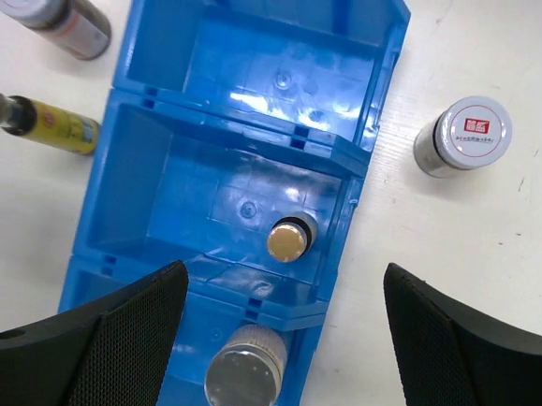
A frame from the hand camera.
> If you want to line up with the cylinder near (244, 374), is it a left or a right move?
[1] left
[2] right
1
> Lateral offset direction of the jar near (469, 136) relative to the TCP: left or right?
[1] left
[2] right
2
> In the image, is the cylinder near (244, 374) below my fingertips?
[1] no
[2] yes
2
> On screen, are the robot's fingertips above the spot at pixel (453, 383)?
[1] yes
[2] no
1
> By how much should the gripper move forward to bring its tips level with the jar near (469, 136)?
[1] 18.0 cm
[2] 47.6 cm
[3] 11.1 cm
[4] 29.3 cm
1
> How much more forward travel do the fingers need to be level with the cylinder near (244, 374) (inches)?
0.3 in
